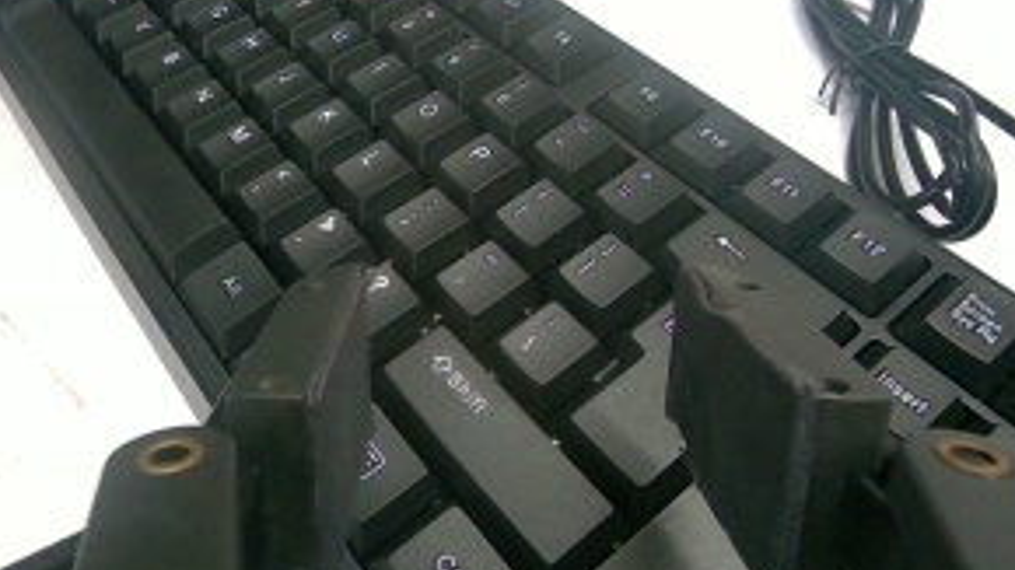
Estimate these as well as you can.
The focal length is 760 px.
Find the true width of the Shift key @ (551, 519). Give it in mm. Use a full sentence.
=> Side to side, the width of the Shift key @ (551, 519) is about 18 mm.
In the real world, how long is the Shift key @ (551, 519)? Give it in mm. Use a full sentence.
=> Taking its longest dimension, the Shift key @ (551, 519) measures about 48 mm.
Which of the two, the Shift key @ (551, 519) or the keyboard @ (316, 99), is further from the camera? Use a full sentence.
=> Between the Shift key @ (551, 519) and the keyboard @ (316, 99), the one lying at greater depth is the keyboard.
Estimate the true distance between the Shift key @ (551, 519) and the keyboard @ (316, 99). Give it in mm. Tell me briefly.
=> Straight-line distance, the Shift key @ (551, 519) to the keyboard @ (316, 99): 114 mm.
